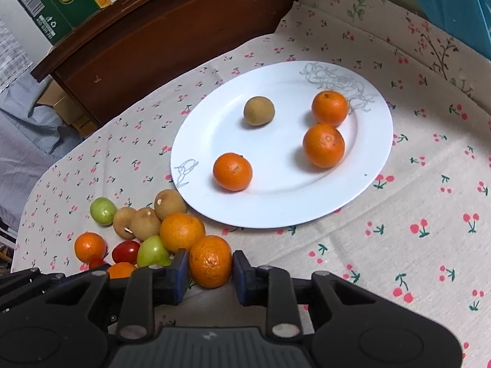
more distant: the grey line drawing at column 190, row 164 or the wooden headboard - the wooden headboard
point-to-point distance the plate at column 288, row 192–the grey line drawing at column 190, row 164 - 9.8 cm
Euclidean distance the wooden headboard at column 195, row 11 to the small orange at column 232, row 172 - 29.8 cm
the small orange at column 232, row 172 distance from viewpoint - 18.8 cm
